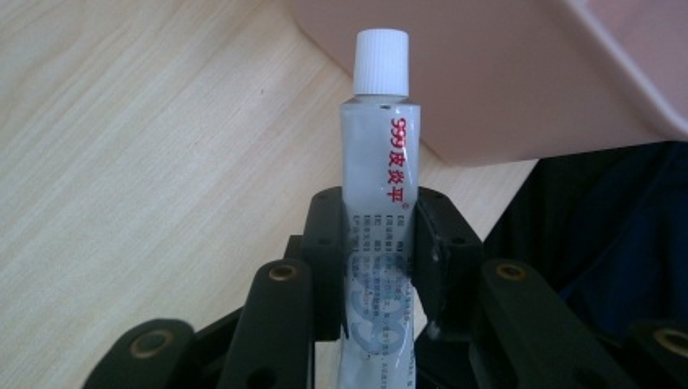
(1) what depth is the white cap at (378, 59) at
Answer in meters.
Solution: 0.088 meters, roughly.
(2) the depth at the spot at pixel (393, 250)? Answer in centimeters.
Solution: Somewhere near 9.5 centimeters.
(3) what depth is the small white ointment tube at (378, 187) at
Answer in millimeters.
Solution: Roughly 92 millimeters.
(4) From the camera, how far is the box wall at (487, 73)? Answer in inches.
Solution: Depth: 5.1 inches.
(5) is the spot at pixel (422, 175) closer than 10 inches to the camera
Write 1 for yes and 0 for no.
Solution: 1
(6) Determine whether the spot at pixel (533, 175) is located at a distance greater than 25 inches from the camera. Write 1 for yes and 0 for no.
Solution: 0
